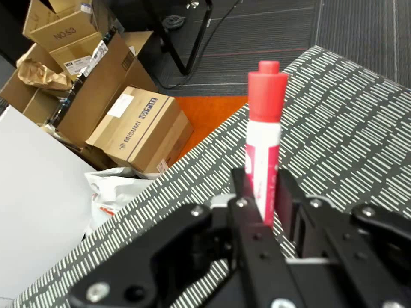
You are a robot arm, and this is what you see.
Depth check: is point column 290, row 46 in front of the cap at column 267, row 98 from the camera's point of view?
no
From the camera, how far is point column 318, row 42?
That's 127.6 cm.
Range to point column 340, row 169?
That's 40.6 cm.
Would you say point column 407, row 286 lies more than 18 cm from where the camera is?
no
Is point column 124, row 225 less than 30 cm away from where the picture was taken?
no
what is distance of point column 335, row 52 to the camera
Point column 335, row 52 sits about 122.3 cm away.
